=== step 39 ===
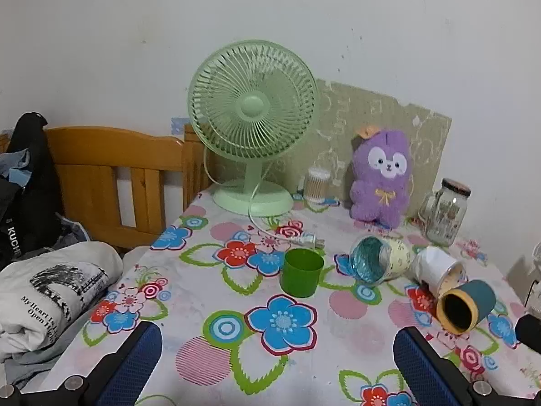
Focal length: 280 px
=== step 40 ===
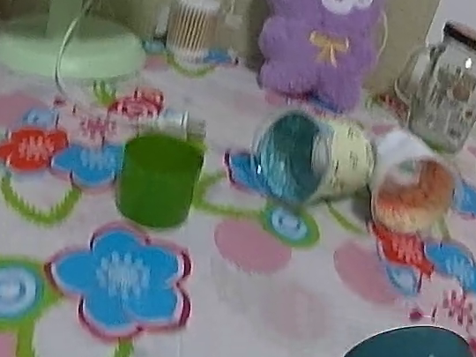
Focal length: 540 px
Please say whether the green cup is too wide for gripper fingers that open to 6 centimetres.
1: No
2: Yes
1: No
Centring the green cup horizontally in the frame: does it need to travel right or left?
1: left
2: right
2: right
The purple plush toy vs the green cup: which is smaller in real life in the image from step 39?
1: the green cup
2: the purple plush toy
1: the green cup
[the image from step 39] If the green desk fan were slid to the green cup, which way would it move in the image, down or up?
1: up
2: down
2: down
